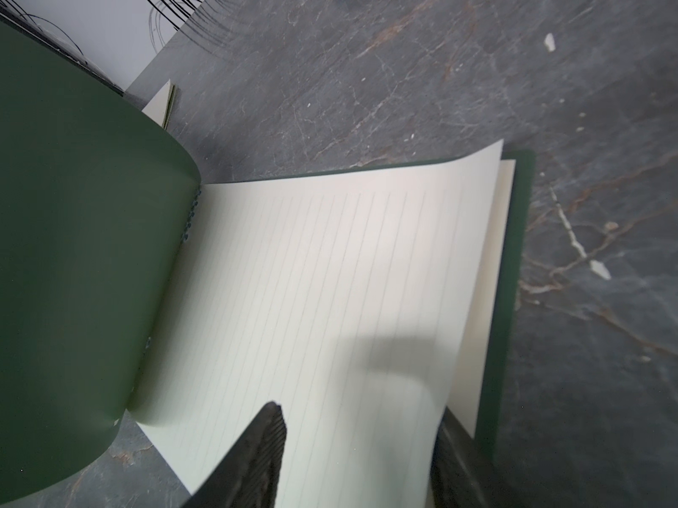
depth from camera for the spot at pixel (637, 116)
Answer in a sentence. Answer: I'd say 0.087 m.
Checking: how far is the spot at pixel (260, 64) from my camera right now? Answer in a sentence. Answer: I'd estimate 0.274 m.
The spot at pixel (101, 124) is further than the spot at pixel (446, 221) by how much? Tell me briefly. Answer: 0.051 m more distance.
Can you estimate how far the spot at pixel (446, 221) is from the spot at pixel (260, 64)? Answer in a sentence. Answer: The distance is about 0.252 m.
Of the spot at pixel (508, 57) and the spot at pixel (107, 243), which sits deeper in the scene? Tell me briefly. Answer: Looks like the spot at pixel (107, 243).
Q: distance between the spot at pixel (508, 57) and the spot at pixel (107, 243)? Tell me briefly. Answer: Around 0.232 m, point to point.
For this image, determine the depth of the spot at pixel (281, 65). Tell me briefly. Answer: About 0.248 m.
